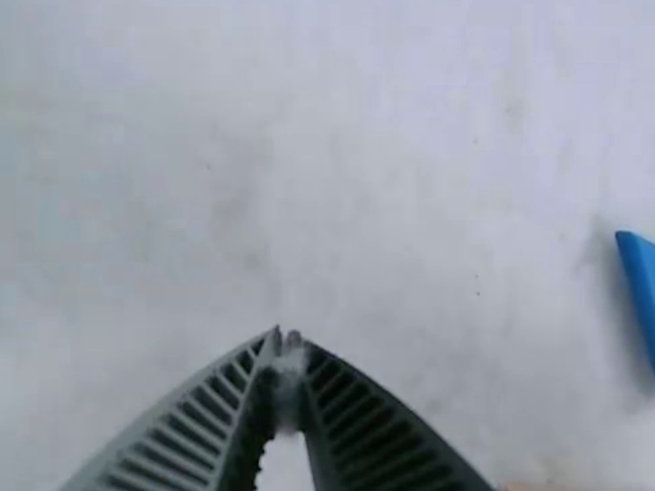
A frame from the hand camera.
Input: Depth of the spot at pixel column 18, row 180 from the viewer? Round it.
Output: 6 in.
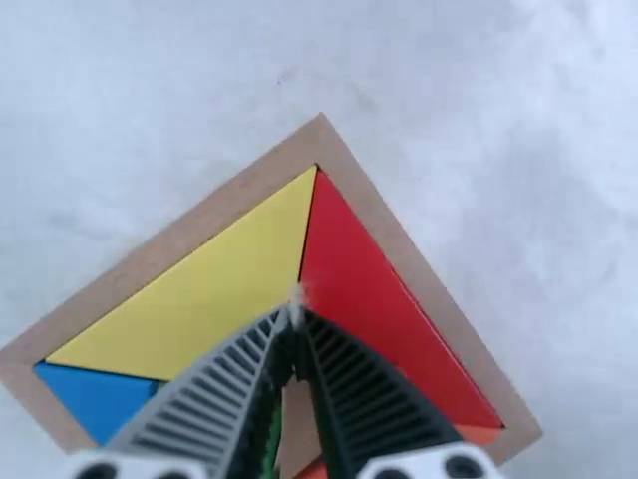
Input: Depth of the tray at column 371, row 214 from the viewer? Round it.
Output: 5 in.
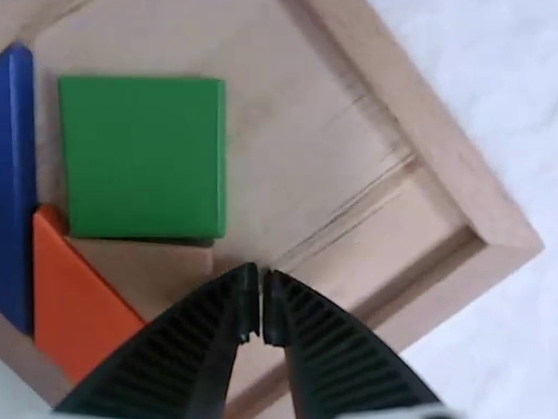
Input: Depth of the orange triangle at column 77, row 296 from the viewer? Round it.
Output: 5 in.
